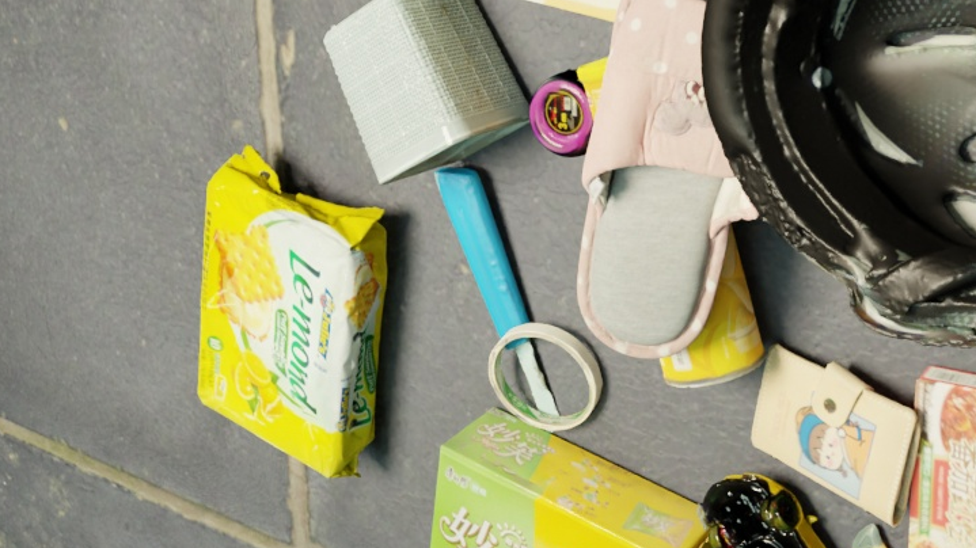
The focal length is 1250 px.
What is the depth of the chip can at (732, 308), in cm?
79.0
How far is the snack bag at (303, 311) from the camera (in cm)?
99.7
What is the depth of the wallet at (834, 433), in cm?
79.8
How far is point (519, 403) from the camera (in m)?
0.906
